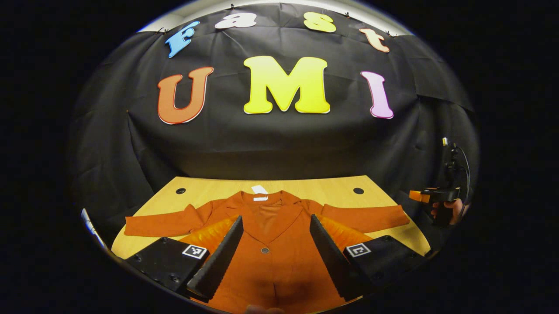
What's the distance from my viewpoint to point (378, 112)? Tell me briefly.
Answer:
Around 50.8 cm.
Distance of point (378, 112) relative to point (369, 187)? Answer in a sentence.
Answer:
I'd say 41.8 cm.
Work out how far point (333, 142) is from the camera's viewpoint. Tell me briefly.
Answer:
Looks like 57.1 cm.
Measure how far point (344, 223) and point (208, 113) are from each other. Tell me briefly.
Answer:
~67.2 cm
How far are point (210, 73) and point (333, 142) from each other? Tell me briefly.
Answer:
Around 64.1 cm, point to point.
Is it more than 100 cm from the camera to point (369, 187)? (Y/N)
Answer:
N.
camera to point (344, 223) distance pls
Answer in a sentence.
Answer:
It's roughly 34.3 cm from the lens.
